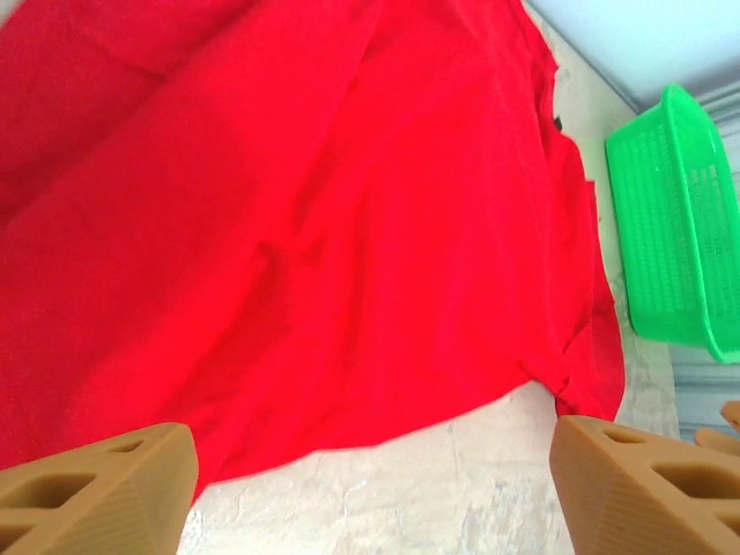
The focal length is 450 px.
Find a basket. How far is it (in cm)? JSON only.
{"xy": [668, 167], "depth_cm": 56.8}
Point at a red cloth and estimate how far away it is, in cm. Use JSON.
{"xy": [298, 228], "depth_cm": 27.7}
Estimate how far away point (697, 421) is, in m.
0.716
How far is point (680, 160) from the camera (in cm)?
55.4
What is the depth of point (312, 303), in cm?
27.7
